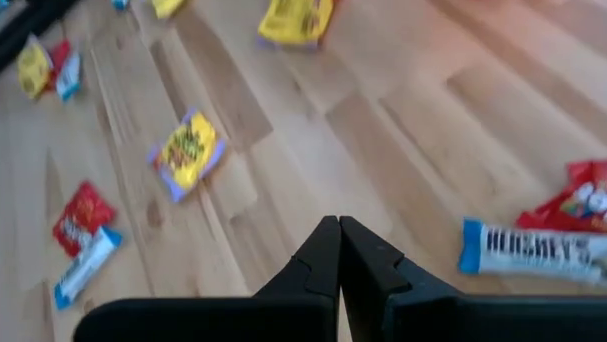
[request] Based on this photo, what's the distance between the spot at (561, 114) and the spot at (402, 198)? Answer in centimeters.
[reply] Between the spot at (561, 114) and the spot at (402, 198), the distance is 12.1 centimetres.
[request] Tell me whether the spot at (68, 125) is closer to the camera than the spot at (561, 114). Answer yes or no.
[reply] No
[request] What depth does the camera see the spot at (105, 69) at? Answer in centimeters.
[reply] The spot at (105, 69) sits 45.1 centimetres from the camera.
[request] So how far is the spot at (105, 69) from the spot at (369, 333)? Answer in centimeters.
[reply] Straight-line distance, the spot at (105, 69) to the spot at (369, 333): 50.8 centimetres.
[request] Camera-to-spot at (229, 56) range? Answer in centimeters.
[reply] Relative to the camera, the spot at (229, 56) sits at a depth of 36.2 centimetres.
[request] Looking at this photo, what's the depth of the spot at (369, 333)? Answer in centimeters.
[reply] The camera sees the spot at (369, 333) at a depth of 7.0 centimetres.
